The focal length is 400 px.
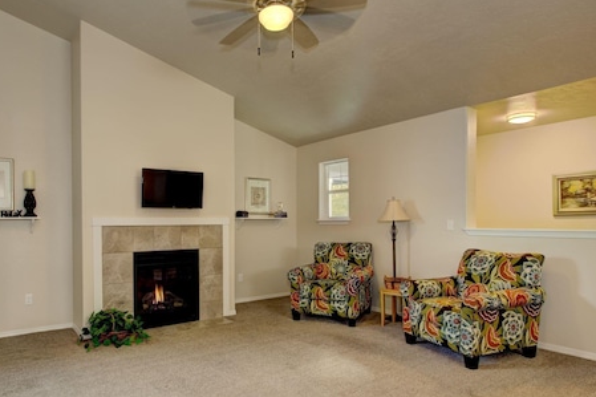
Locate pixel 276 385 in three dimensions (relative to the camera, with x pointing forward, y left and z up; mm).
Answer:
(2930, 163, -1406)

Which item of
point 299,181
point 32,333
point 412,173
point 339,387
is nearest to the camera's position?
point 339,387

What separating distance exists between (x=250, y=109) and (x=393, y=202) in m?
2.32

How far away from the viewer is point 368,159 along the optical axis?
5.80 meters

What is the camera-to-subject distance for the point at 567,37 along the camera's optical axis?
11.1ft

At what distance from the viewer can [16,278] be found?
4087 millimetres

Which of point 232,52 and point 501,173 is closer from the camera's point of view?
point 232,52

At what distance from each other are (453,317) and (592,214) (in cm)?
295

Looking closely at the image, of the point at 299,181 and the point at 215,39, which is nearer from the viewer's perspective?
the point at 215,39

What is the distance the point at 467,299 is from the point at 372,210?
233 cm

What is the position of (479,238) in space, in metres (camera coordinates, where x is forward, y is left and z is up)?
(4.55, -1.94, -0.44)

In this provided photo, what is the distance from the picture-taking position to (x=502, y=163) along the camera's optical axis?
604 cm

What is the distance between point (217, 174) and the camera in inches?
202

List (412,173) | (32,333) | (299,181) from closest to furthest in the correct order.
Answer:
1. (32,333)
2. (412,173)
3. (299,181)

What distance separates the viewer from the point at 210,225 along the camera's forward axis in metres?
5.01

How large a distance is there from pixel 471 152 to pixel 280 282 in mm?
3437

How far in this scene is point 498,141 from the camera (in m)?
6.07

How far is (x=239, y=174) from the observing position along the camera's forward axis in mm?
6125

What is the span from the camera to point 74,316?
4296mm

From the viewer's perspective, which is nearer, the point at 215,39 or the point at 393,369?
the point at 393,369

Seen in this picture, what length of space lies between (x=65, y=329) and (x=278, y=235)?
11.1ft

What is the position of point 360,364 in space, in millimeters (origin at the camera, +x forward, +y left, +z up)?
(3427, -525, -1425)

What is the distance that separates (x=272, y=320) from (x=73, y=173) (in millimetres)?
2919
